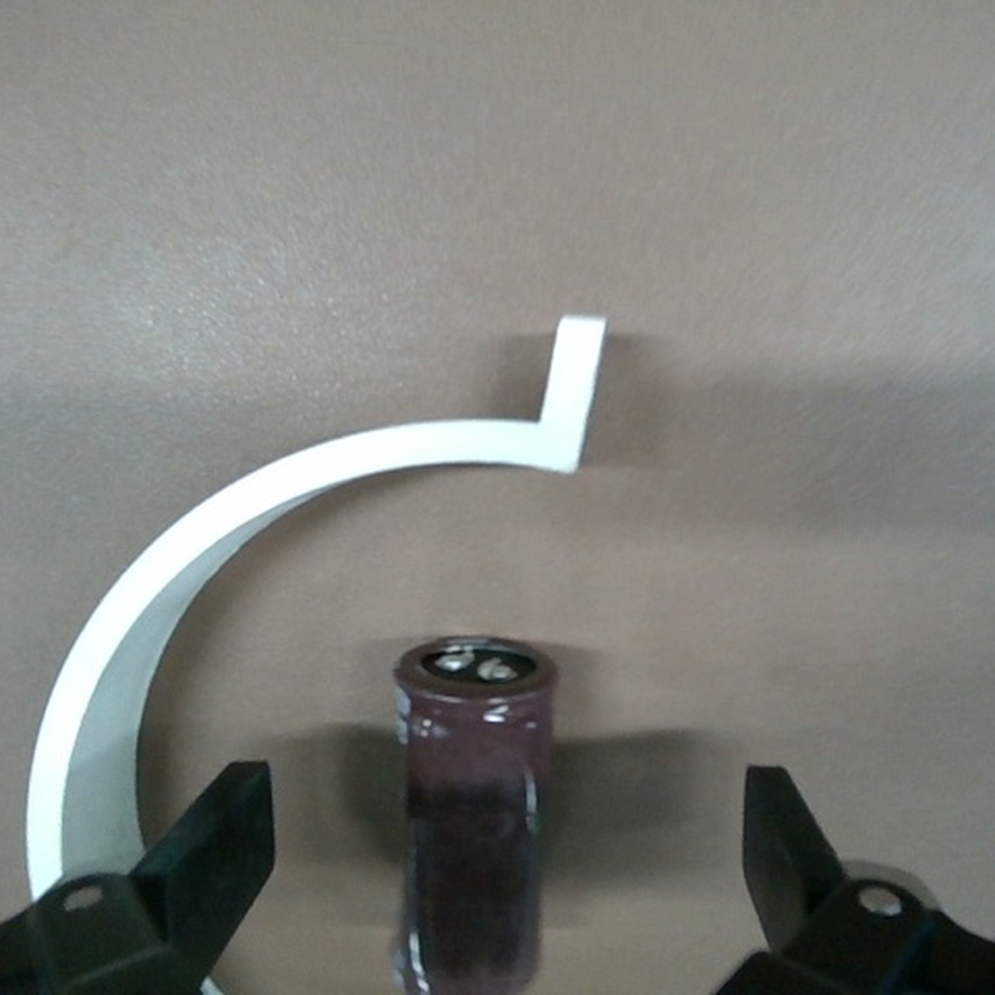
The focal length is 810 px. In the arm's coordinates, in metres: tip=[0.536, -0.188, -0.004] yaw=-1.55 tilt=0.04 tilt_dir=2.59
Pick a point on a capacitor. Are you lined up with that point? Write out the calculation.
Capacitor: at (473, 811)
Where the gripper would land: (507, 810)
Gap right in the image: about -0.004 m
Gap up in the image: about 0.013 m
Image right, in the arm's axes = (cos(yaw), sin(yaw)) = (cos(-1.55), sin(-1.55)) = (0.021, -1.000)
Image up, in the arm's axes = (-sin(yaw), cos(yaw)) = (1.000, 0.021)
Move = gap right * image right + gap up * image up = -0.004 * (0.021, -1.000) + 0.013 * (1.000, 0.021) = (0.013, 0.004) m
New position = tip + move = (0.536, -0.188) + (0.013, 0.004) = (0.549, -0.184) m
Distance to move = sqrt(0.013^2 + 0.004^2) = 0.014 m
Lined up (within 0.02 m)? 0.014 < 0.02, so yes
